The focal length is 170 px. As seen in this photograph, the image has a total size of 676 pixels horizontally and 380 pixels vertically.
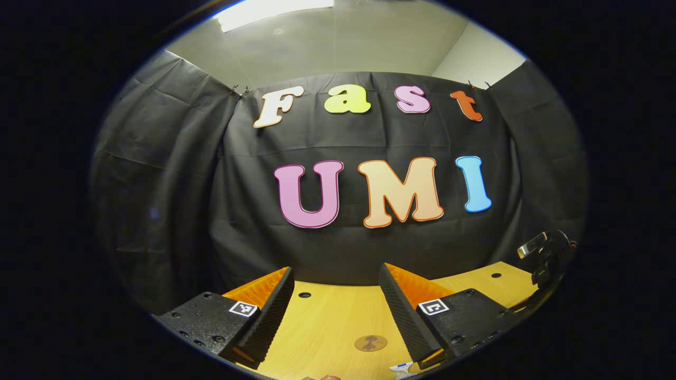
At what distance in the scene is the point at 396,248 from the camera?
2.062ft

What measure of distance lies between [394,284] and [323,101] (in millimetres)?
938

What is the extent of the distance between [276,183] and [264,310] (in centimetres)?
68.0

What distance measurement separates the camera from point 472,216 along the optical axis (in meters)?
0.58

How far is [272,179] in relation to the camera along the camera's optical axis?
2.307 ft

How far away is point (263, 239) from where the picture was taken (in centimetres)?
67.1

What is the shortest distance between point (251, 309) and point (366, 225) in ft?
1.98

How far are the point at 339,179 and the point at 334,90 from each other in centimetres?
60.4

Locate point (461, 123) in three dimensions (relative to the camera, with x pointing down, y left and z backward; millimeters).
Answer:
(-420, -651, -648)

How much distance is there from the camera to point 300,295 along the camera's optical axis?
53.8 centimetres

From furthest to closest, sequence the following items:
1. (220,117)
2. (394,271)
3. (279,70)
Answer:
(279,70) → (220,117) → (394,271)

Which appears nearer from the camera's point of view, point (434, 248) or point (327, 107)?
point (434, 248)

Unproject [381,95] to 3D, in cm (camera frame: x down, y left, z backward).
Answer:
(-59.6, -23.2, -75.4)

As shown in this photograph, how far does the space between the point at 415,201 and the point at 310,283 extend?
0.61m

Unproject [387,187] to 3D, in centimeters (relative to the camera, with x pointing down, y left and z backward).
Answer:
(-2.3, -19.3, -64.8)

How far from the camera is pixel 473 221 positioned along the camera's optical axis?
0.58 metres

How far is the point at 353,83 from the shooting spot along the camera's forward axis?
31.25 inches

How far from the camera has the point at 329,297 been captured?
52.5cm

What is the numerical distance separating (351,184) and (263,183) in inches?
15.30

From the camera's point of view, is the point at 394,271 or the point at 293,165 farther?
the point at 293,165

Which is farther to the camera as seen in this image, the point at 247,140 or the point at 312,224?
the point at 247,140

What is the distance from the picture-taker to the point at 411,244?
0.62 metres

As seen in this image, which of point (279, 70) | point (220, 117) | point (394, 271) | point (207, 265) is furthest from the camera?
point (279, 70)
